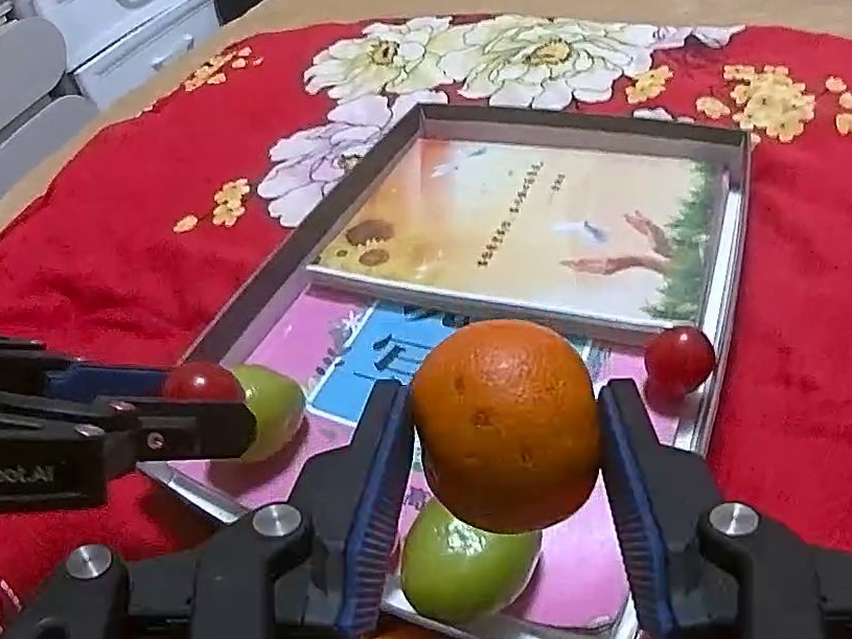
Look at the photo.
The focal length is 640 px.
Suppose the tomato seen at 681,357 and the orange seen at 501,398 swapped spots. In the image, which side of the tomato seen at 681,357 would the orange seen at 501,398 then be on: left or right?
right
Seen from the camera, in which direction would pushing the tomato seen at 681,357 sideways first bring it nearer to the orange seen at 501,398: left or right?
left
